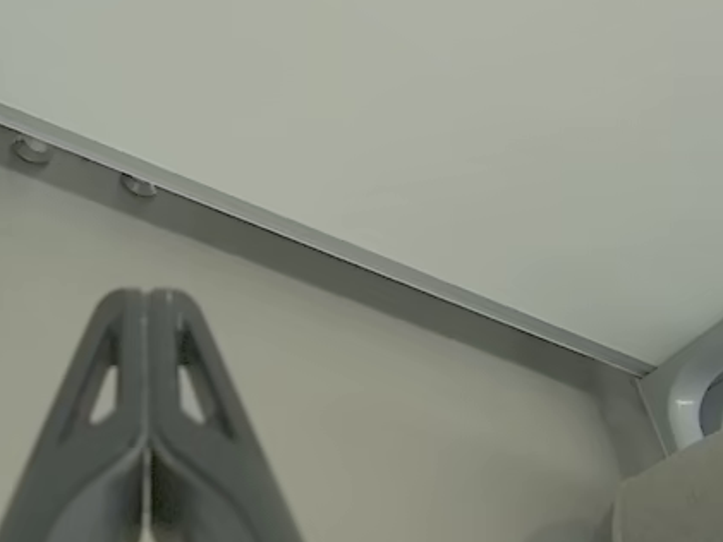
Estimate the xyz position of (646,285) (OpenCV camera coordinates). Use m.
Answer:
(0.251, 0.012, 0.861)

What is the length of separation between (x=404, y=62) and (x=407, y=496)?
35.3 cm

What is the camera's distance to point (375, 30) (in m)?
0.636

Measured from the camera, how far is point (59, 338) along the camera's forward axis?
24.60 inches

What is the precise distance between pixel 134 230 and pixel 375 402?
26.7 centimetres

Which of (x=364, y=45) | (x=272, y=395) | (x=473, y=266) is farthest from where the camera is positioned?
(x=473, y=266)

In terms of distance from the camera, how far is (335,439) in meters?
0.729

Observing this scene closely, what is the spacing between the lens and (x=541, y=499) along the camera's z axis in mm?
834

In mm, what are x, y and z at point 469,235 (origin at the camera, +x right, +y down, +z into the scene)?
(91, -32, 794)

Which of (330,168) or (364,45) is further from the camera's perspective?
(330,168)

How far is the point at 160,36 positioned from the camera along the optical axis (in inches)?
24.18

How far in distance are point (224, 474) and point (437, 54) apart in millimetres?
613

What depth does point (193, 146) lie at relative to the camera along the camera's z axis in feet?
2.263

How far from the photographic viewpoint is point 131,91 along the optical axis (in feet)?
2.110

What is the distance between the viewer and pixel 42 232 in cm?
68.1

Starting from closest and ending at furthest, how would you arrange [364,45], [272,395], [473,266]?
[364,45]
[272,395]
[473,266]

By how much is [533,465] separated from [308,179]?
351mm

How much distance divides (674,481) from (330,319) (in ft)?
1.016

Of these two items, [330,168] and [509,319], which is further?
[509,319]

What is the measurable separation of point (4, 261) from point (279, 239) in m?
0.299

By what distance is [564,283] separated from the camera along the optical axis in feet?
2.780

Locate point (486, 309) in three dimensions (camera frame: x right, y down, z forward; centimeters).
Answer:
(11.4, 3.5, 86.2)

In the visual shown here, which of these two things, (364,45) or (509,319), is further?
(509,319)
